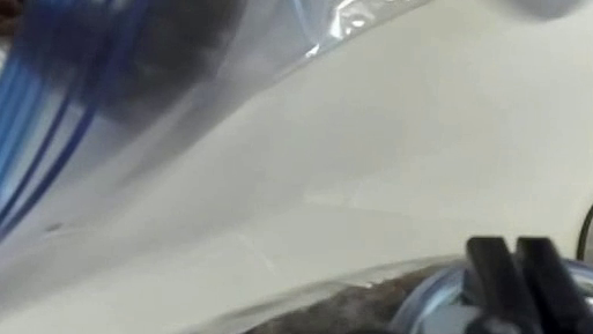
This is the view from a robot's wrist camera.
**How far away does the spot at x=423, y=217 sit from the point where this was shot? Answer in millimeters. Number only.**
346

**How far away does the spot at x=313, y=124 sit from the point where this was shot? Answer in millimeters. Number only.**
301

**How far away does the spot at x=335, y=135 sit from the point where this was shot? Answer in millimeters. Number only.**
309

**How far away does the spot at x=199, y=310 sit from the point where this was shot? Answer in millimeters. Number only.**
271

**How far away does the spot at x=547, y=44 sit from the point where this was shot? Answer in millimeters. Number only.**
402

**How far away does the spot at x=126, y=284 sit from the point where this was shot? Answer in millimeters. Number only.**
253

